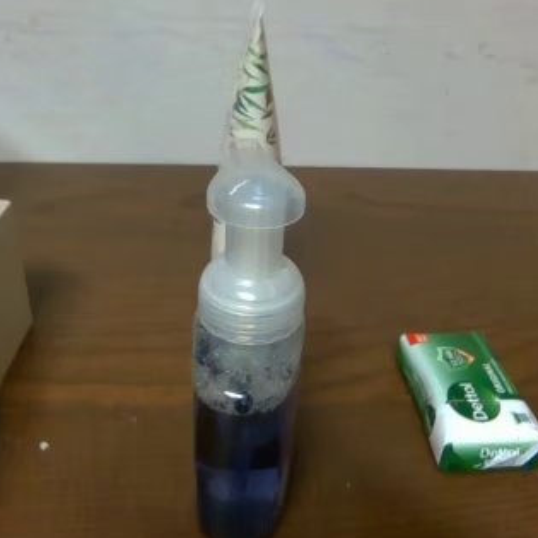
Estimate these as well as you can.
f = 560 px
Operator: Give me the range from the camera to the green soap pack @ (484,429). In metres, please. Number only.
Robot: 0.28
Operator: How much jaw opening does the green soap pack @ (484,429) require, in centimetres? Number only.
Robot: 5
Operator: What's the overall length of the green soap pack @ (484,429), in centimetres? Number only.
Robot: 8
